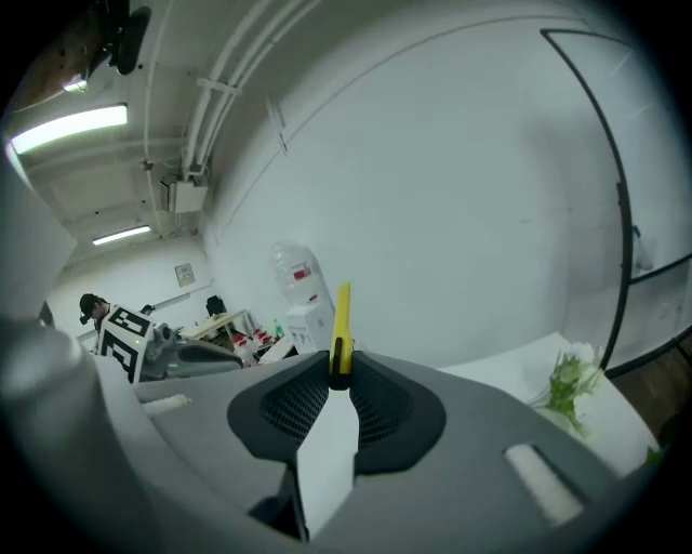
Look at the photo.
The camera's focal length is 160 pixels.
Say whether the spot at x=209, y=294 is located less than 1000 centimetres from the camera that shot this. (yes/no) Yes
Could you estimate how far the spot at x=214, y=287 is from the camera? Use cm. 383.9
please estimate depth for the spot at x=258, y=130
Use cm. 118.5
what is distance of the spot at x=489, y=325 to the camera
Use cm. 64.3
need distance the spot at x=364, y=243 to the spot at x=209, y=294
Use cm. 515.6
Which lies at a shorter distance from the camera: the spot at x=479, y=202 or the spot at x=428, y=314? spot at x=479, y=202
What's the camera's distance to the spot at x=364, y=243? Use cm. 94.5
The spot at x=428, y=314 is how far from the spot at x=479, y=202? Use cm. 60.8
